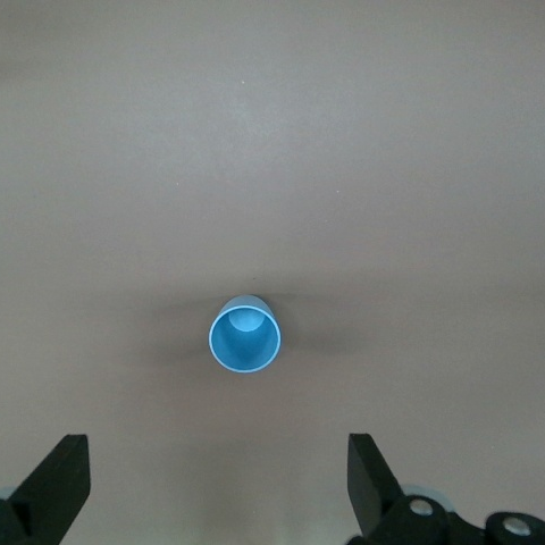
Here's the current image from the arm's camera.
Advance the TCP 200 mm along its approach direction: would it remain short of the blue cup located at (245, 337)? Yes.
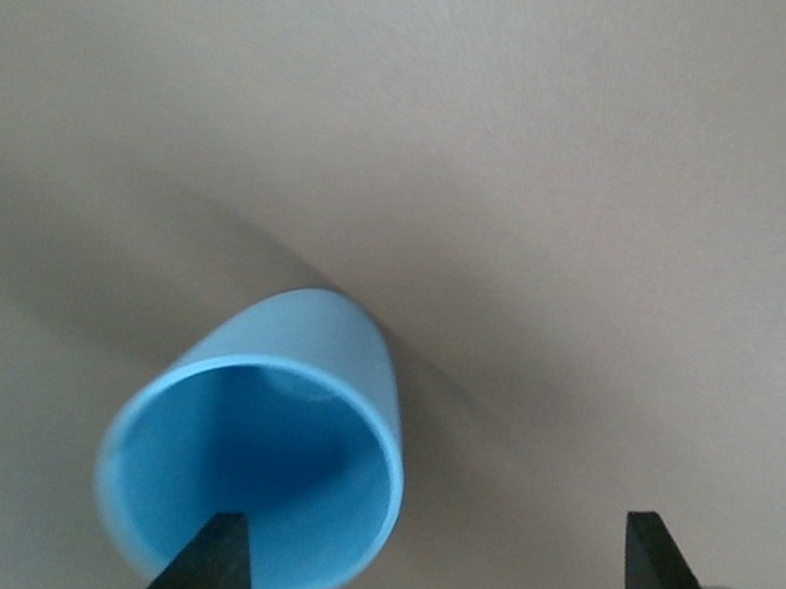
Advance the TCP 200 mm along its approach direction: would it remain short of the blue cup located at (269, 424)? No.
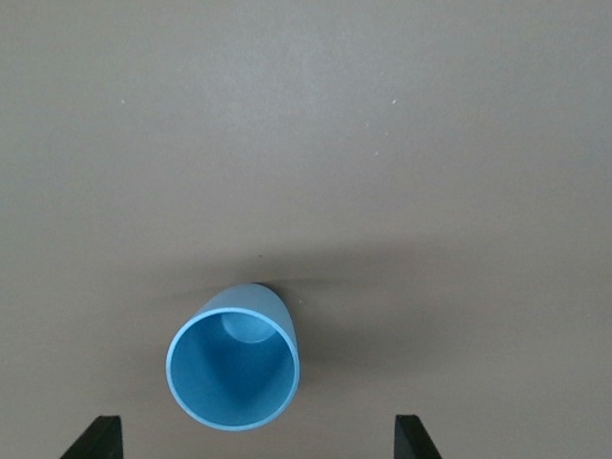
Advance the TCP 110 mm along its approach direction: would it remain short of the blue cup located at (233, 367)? Yes.
